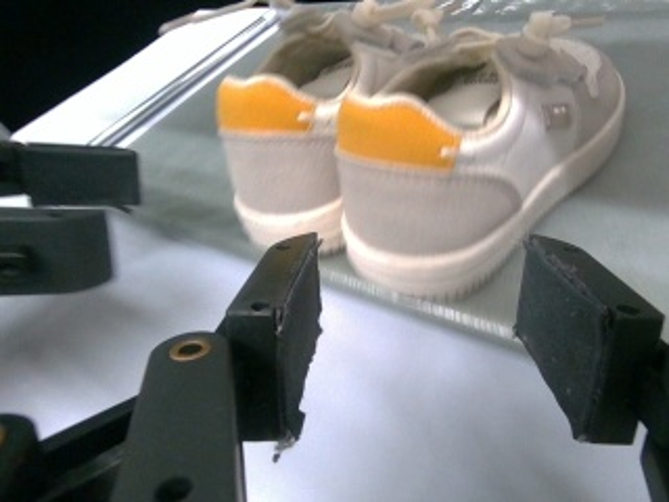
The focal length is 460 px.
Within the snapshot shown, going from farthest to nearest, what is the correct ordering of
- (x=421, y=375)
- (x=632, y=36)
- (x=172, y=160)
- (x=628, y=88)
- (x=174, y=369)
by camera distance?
(x=172, y=160) → (x=632, y=36) → (x=628, y=88) → (x=421, y=375) → (x=174, y=369)

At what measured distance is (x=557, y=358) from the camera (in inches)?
3.34

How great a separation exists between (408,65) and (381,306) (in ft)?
0.298

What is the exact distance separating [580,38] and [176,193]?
249 millimetres

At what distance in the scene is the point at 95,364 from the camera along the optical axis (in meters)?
0.199

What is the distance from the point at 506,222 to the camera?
154mm

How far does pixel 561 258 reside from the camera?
87mm

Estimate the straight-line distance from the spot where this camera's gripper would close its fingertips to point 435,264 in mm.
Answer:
46

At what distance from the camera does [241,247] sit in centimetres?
21.6

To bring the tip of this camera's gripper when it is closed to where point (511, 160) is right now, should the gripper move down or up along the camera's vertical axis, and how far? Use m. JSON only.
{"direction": "up", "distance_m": 0.038}

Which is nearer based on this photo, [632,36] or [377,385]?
[377,385]

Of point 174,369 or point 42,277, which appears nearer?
point 174,369

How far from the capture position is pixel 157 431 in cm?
5.6

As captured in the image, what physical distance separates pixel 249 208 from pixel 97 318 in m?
0.095

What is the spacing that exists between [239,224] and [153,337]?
0.065 meters

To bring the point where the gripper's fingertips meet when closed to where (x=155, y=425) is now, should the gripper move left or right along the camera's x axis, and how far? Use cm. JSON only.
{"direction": "left", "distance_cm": 4.1}

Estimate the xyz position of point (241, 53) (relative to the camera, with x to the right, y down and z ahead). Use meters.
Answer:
(-0.078, -0.168, 0.392)

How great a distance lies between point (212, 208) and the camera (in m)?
0.245

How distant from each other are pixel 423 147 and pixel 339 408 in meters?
0.089

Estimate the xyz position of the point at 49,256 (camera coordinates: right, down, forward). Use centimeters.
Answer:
(-7.4, 0.1, 12.5)

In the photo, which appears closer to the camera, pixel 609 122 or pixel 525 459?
pixel 525 459

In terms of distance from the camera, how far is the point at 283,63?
0.613 ft

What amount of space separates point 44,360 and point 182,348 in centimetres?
17.4

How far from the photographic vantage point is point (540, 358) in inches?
3.60

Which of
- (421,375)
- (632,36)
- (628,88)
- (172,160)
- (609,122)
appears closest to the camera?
(421,375)

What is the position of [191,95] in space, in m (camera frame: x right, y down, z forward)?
(-0.109, -0.120, 0.358)

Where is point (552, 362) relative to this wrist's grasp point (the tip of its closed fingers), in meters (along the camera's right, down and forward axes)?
(0.024, 0.014, -0.025)
